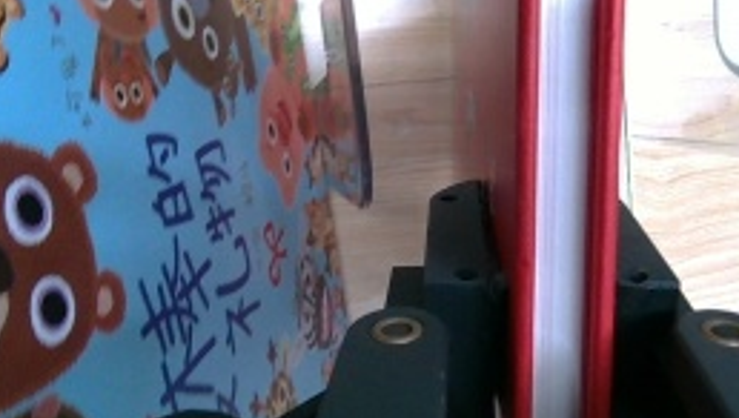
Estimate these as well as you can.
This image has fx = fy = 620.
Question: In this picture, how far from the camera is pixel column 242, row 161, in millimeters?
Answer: 217

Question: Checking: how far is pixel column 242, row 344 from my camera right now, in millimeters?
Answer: 209

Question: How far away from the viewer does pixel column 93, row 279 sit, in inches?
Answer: 5.5

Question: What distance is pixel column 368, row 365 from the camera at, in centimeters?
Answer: 7.0

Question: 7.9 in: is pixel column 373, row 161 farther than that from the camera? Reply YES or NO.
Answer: YES

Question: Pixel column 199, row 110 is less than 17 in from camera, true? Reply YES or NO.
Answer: YES

